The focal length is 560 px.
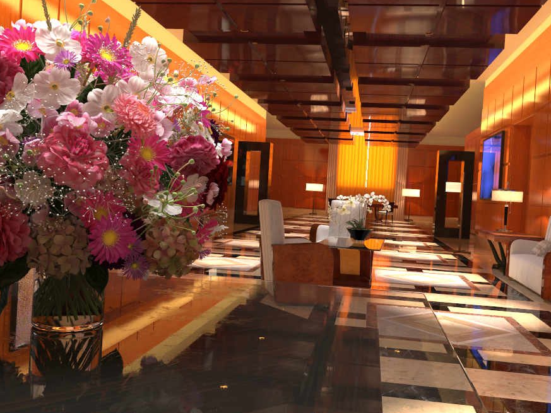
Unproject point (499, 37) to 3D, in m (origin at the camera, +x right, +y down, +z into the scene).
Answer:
(3.22, -2.43, 7.92)

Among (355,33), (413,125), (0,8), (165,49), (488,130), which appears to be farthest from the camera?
(413,125)

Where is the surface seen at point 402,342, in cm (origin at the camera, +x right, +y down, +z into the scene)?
(27, 29, 119)

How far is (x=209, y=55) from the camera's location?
9488 millimetres

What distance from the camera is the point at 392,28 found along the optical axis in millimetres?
7315

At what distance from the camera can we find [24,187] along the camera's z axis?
3.04 ft

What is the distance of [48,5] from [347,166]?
2155 cm

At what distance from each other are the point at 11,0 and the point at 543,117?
780cm

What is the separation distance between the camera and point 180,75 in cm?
1211

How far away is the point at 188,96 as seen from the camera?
43.4 inches

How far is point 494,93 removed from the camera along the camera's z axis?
508 inches

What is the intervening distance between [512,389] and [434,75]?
773 cm

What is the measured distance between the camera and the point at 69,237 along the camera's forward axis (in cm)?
97

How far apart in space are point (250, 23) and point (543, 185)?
5187 mm

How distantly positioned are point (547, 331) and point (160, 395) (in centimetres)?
465

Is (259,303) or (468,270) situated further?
(468,270)

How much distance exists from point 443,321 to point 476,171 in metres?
14.4

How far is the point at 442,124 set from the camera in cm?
2279

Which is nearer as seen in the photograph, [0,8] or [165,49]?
[0,8]

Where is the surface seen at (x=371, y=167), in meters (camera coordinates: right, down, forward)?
(4.75, -1.94, 27.53)

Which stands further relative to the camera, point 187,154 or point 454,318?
point 454,318

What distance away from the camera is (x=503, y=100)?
11766 millimetres

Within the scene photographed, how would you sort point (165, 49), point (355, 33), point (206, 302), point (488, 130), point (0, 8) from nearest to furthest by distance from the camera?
point (206, 302) → point (0, 8) → point (355, 33) → point (165, 49) → point (488, 130)
